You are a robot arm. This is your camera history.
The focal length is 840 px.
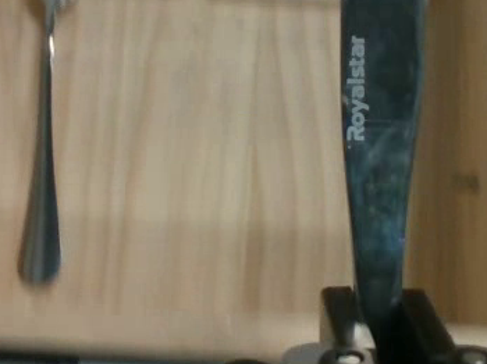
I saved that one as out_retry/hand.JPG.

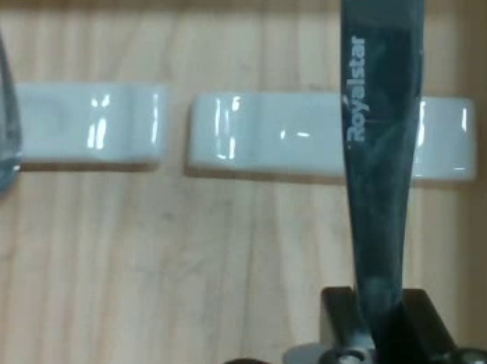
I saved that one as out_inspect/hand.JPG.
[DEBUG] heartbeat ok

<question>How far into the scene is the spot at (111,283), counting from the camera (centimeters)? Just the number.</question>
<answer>32.7</answer>
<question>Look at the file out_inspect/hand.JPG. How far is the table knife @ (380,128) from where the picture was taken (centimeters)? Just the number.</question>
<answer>16.9</answer>
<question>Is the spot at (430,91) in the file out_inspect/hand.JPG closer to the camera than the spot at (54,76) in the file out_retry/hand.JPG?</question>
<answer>yes</answer>
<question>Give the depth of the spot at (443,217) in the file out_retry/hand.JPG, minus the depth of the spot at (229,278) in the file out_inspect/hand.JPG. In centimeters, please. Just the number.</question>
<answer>7.6</answer>
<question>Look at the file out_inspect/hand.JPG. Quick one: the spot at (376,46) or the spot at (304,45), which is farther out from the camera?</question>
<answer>spot at (304,45)</answer>
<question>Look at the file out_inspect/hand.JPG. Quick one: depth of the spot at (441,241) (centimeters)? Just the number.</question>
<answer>32.1</answer>
